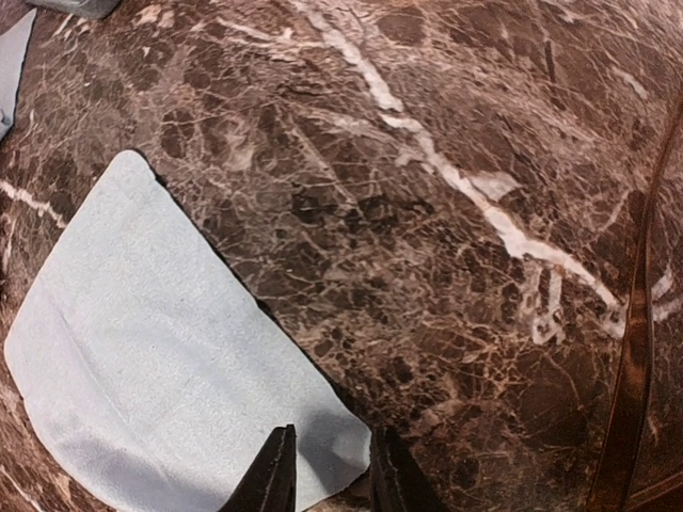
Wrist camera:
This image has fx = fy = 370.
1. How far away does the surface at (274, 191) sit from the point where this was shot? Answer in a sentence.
Seen from the camera, the surface at (274, 191) lies at a depth of 10.6 centimetres.
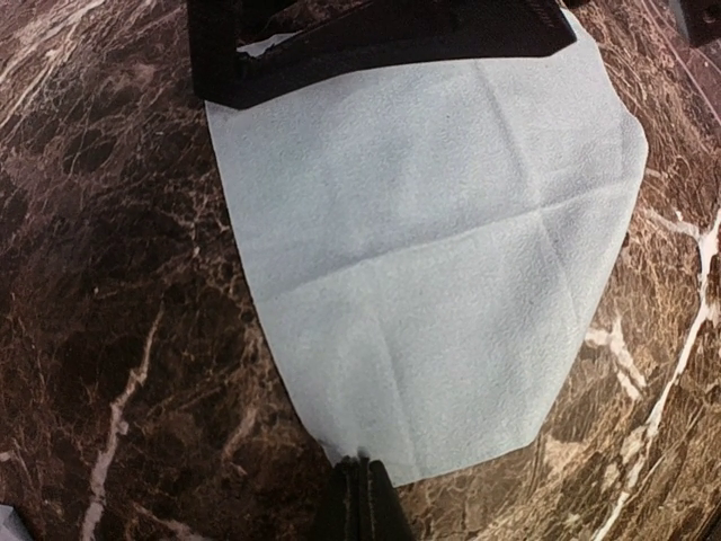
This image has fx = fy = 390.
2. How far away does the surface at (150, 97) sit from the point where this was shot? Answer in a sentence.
Seen from the camera, the surface at (150, 97) lies at a depth of 9.7 centimetres.
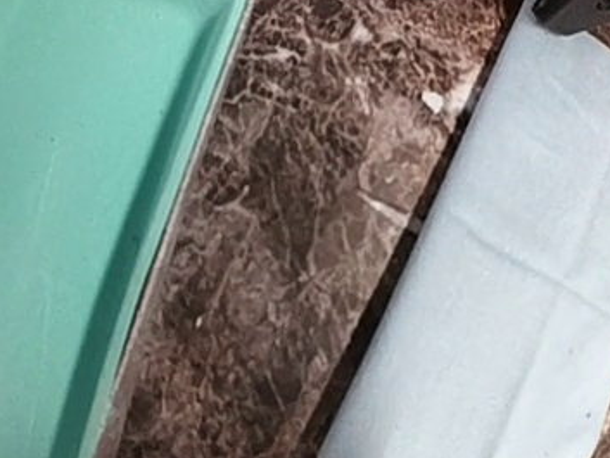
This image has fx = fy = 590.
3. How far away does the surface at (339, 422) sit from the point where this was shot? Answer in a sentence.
Seen from the camera, the surface at (339, 422) lies at a depth of 12.7 centimetres.
